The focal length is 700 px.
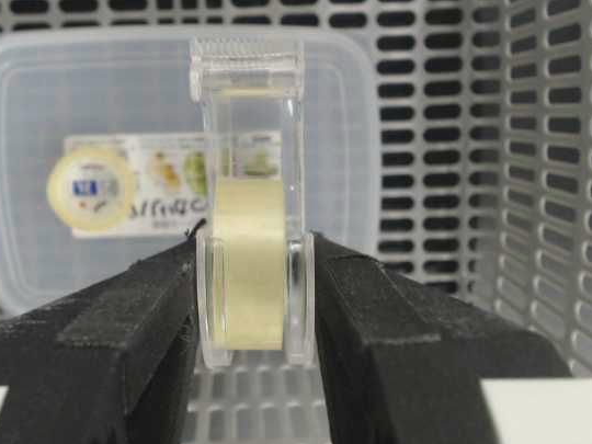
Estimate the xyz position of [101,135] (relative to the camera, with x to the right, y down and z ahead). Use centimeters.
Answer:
(-9.9, -4.4, 35.0)

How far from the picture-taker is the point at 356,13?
1.407 feet

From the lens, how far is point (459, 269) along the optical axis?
1.518ft

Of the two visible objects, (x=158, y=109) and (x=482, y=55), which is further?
(x=482, y=55)

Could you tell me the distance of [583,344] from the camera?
0.375 meters

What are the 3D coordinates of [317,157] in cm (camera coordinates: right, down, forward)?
(1.1, -3.4, 36.5)

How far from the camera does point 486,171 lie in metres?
0.450

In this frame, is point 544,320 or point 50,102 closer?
point 50,102

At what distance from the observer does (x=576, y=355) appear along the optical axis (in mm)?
381

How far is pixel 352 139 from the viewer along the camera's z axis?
1.189 ft

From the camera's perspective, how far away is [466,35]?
0.432 metres

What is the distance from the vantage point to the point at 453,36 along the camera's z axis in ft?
1.434

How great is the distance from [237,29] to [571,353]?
0.816 ft

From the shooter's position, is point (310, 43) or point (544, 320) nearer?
point (310, 43)

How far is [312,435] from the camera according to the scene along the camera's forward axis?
0.410 m

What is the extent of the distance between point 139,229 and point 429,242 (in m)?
0.198

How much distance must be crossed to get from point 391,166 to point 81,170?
0.197 metres

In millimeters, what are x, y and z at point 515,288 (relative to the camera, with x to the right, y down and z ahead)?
(136, 41, 435)

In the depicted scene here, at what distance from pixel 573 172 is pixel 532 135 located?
4.6 cm

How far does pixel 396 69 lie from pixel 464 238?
0.385 feet

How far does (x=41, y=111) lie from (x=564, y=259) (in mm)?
285
